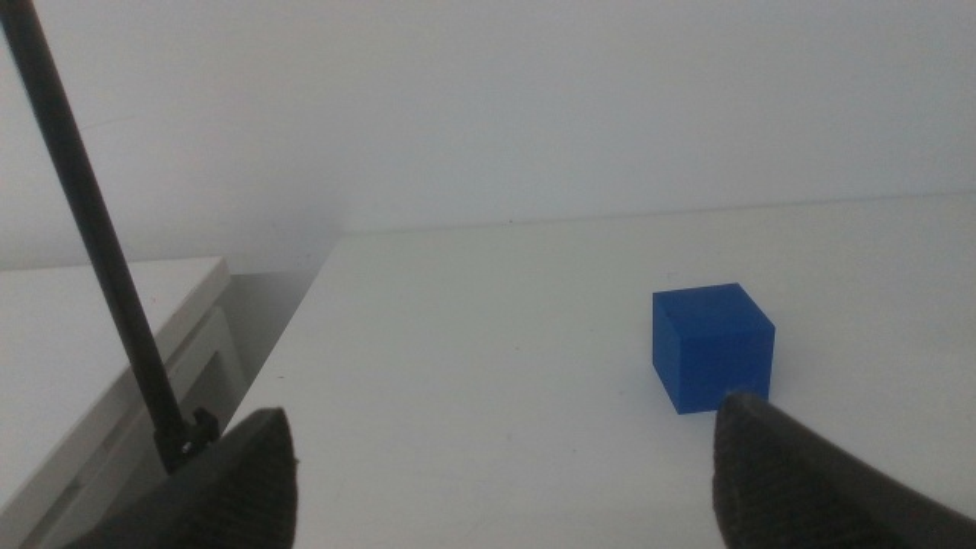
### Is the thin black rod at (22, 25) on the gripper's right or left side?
For the thin black rod at (22, 25), it's left.

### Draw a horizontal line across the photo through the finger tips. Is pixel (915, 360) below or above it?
Pixel (915, 360) appears above the finger tips in the photo.

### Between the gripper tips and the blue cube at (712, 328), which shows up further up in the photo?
In the photo, the blue cube at (712, 328) appears further up.

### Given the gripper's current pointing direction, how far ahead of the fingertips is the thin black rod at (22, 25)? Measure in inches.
11.2 in more.

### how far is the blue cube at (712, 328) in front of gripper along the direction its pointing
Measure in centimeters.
About 23.1 cm along the axis.

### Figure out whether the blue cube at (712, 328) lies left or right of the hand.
Right, no doubt.

